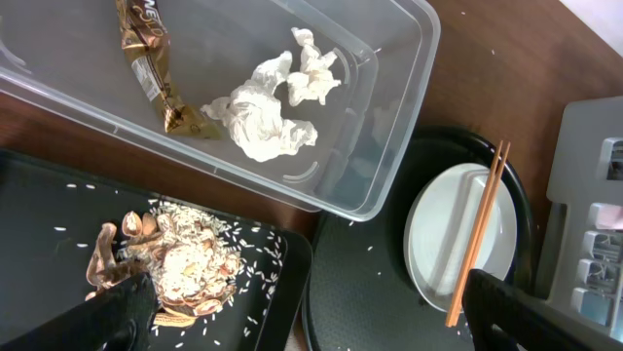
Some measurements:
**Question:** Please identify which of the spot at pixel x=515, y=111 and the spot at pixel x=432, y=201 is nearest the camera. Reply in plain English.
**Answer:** Of the spot at pixel x=515, y=111 and the spot at pixel x=432, y=201, the one in front from the camera's view is the spot at pixel x=432, y=201.

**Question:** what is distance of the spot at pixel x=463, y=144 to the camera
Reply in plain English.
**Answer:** The spot at pixel x=463, y=144 appears at a camera distance of 40.5 cm.

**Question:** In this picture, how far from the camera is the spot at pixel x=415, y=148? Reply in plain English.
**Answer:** The depth of the spot at pixel x=415, y=148 is 38.2 cm.

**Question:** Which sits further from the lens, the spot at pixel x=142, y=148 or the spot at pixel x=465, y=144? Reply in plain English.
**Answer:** Ranking the spot at pixel x=465, y=144 and the spot at pixel x=142, y=148 by depth, the farther comes out as the spot at pixel x=465, y=144.

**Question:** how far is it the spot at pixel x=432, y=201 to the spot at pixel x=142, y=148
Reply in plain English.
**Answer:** The actual distance between the spot at pixel x=432, y=201 and the spot at pixel x=142, y=148 is close to 32.4 cm.

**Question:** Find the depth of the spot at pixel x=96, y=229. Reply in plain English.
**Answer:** The camera depth at the spot at pixel x=96, y=229 is 25.2 cm.

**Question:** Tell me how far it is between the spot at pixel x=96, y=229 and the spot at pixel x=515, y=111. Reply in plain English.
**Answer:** Going straight from the spot at pixel x=96, y=229 to the spot at pixel x=515, y=111 covers 53.9 cm.

